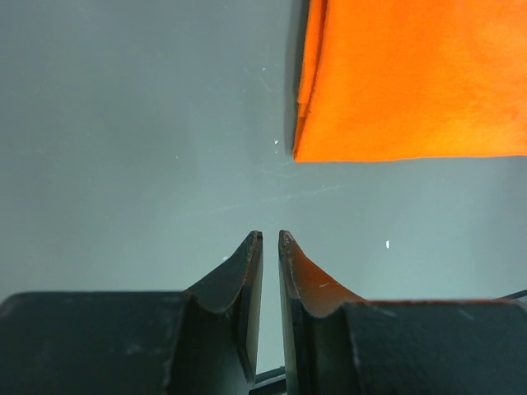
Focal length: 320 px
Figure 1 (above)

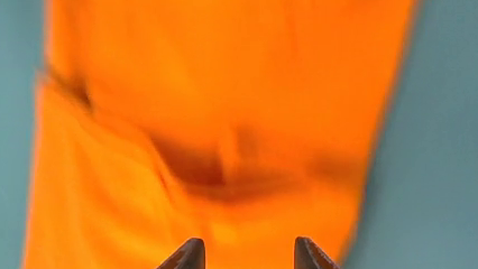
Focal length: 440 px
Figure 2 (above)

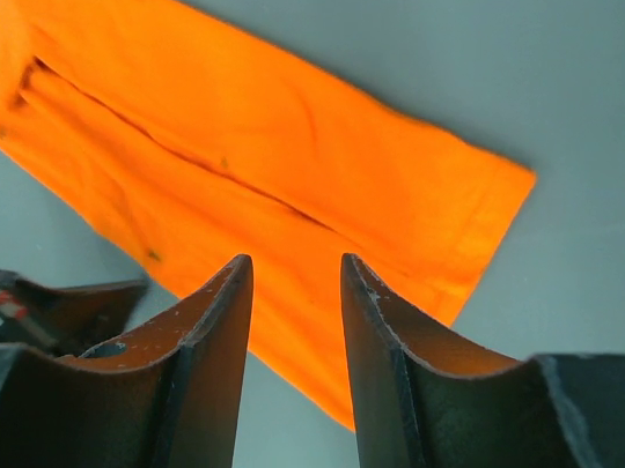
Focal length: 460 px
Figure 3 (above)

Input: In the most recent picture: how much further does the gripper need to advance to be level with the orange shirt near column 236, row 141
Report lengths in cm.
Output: 15.9
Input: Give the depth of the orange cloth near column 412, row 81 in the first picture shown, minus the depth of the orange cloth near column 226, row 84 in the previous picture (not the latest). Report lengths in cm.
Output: -4.3
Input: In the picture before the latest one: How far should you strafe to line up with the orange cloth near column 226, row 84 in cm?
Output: left 1.4
